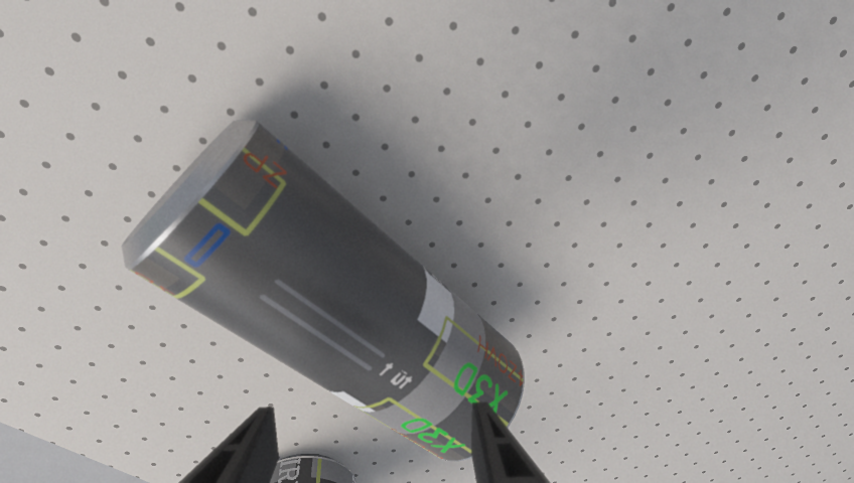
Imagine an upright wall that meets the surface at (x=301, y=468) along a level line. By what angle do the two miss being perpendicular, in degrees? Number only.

90

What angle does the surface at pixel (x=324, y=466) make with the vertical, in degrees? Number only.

0

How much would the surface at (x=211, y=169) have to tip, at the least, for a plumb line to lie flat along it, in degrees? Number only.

30

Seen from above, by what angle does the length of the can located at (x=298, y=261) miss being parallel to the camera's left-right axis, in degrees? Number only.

49

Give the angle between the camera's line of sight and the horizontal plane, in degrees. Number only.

58

